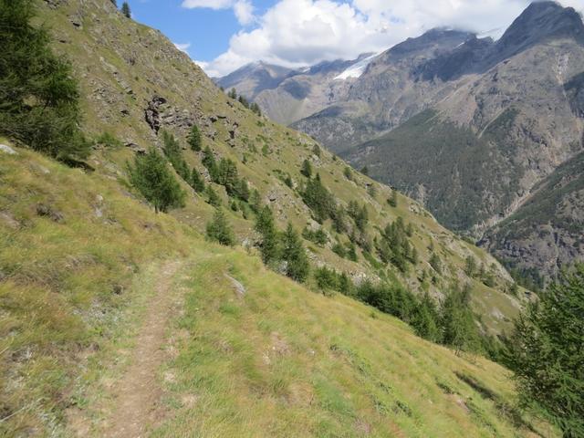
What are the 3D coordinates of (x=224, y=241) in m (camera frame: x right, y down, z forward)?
(-9.58, 3.15, 46.38)

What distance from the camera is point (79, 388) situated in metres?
7.54

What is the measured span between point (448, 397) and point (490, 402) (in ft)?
25.9

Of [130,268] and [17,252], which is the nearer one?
[17,252]

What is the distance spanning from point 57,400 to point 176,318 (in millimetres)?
5137

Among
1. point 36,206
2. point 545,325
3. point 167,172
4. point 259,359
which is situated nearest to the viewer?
point 259,359

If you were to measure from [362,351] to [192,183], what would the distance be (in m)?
68.1

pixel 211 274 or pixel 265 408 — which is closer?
pixel 265 408

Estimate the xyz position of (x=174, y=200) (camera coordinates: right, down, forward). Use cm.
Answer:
(-1567, -250, 4397)

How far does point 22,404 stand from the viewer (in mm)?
6145

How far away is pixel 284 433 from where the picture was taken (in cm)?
848

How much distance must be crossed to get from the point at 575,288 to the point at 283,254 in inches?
1626

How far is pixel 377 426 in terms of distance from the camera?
11.8 meters

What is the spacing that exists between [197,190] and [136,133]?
1826 centimetres

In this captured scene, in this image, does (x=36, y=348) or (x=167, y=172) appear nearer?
(x=36, y=348)

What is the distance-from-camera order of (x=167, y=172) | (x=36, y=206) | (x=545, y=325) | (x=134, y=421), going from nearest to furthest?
(x=134, y=421) → (x=36, y=206) → (x=545, y=325) → (x=167, y=172)

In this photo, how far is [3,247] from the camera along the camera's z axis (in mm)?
9781

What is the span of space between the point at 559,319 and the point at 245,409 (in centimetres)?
2211

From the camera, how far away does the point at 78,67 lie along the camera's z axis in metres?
71.5

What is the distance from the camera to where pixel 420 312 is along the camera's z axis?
62844mm

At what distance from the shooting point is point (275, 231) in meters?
55.6

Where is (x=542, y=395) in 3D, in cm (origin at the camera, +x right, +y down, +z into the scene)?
(1607, 1133, 2111)

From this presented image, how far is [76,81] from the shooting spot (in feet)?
91.6
